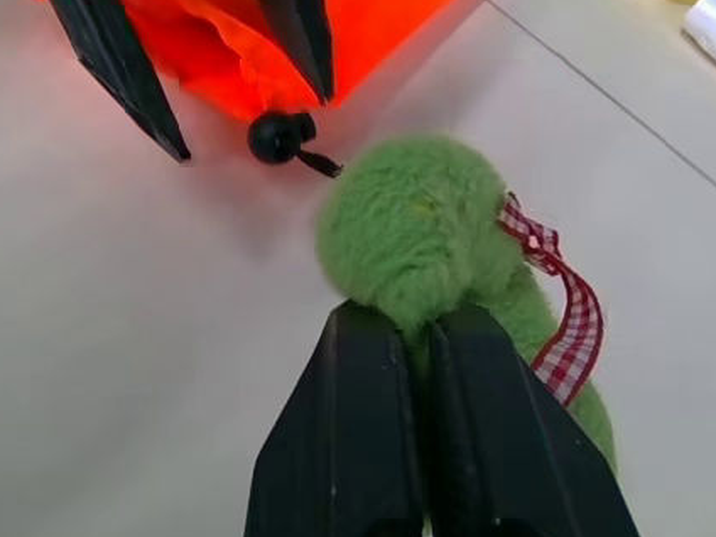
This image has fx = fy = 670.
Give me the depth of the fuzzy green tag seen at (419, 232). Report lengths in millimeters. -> approx. 85 mm
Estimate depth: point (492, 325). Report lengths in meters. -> approx. 0.086 m
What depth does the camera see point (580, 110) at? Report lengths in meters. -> approx. 0.303 m
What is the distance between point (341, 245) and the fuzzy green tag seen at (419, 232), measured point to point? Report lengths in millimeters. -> approx. 10 mm
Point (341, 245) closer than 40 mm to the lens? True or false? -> false
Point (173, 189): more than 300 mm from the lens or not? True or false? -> false
